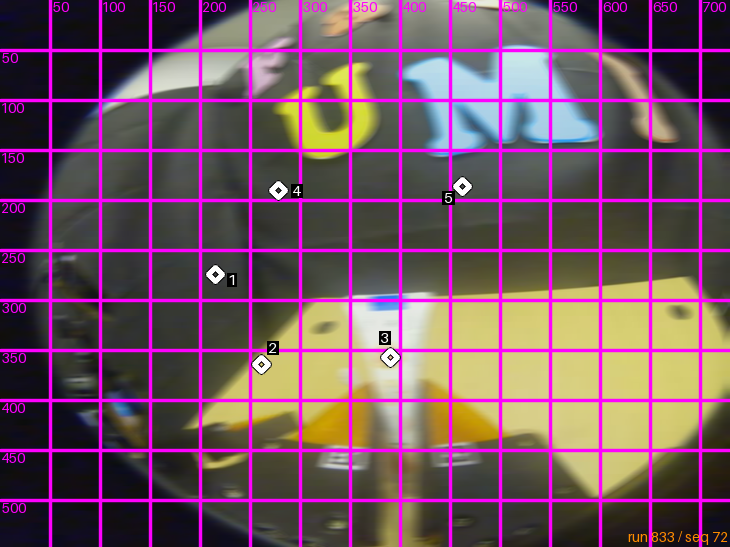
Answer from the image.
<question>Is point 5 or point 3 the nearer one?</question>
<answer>point 3</answer>
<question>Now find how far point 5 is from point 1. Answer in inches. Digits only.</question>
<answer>35.9</answer>
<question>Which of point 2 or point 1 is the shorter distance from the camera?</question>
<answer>point 2</answer>
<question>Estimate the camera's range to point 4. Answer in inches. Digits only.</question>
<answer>29.3</answer>
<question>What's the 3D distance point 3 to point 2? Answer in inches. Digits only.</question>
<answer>20.6</answer>
